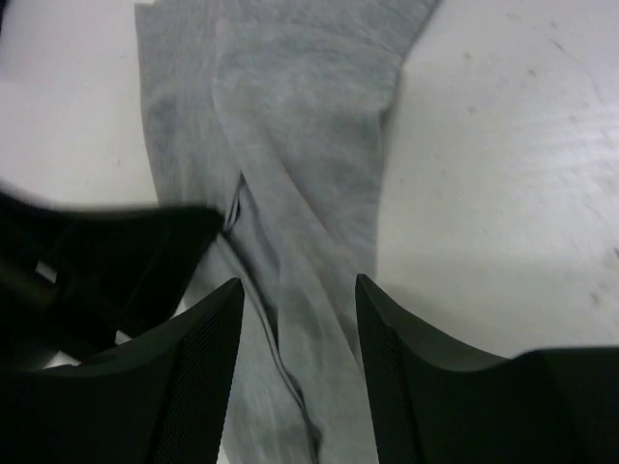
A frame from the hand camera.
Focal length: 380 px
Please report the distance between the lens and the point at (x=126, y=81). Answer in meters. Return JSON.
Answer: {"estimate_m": 0.308}
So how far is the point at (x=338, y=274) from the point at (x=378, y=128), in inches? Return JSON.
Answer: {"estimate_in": 2.9}
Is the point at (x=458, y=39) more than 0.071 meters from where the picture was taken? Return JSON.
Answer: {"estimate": true}
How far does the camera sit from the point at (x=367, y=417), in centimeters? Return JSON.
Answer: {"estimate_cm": 18.2}
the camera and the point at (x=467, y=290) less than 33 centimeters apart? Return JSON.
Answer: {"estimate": true}
